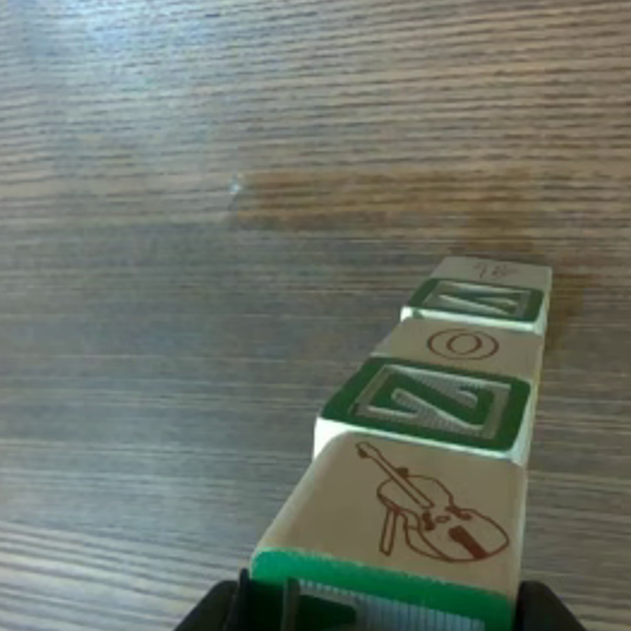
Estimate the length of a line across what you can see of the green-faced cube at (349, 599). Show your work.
Physical size ≈ 2.9 cm
Edges: (254, 587), (508, 620)
Size in the image = √((508 − 254)² + (620 − 587)²) = 256 px
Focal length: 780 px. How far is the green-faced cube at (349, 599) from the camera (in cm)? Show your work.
Distance from the camera = focal length × physical size ÷ size in the image = 780 × 2.9 ÷ 256 = 8.8 cm
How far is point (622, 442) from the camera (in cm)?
23.2
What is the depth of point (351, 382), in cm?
13.1
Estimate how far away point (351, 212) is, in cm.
23.3
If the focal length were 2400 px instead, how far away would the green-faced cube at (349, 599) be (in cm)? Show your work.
Distance from the camera = focal length × physical size ÷ size in the image = 2400 × 2.9 ÷ 256 = 27.2 cm
